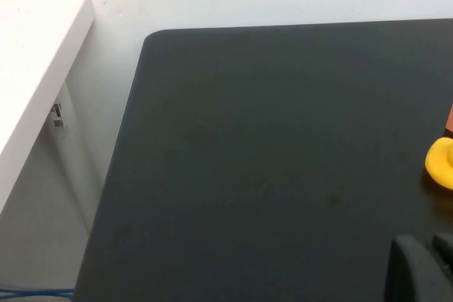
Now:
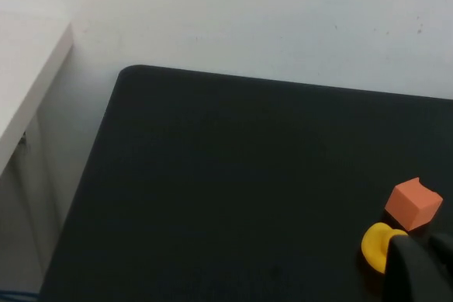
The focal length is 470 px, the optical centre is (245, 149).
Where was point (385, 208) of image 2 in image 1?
[447, 124]
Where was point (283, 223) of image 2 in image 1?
[334, 154]
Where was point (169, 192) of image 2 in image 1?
[209, 139]
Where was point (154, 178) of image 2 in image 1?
[192, 128]
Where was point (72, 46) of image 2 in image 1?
[94, 20]
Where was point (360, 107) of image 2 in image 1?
[401, 36]
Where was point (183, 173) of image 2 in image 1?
[221, 120]
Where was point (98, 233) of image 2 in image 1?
[141, 184]
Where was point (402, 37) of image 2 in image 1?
out of view
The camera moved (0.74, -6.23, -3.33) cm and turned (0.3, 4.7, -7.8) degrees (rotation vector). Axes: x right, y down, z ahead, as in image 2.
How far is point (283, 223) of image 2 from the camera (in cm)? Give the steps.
Match in image 1: (334, 154)
Lens distortion: small
Corrected for the turn = (334, 154) rotated by (-0.3, -4.7, 7.8) degrees = (293, 166)
Disparity in y = 166 - 223 = -57 px
Pixels from centre = 166 - 149 = 17 px
Depth = (focal length * move down - pixels from centre * move ahead) / disparity = (470 * (-6.23) - 17 * (-3.33)) / (-57) = (-2928.1 - (-56.61)) / (-57) = -2871.49 / (-57) = 50.4 cm
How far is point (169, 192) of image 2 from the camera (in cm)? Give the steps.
Match in image 1: (209, 139)
Lens distortion: small
Corrected for the turn = (209, 139) rotated by (-0.3, -4.7, 7.8) degrees = (172, 134)
Disparity in y = 134 - 192 = -58 px
Pixels from centre = 134 - 149 = -15 px
Depth = (focal length * move down - pixels from centre * move ahead) / disparity = (470 * (-6.23) - (-15) * (-3.33)) / (-58) = (-2928.1 - 49.95) / (-58) = -2978.05 / (-58) = 51.3 cm
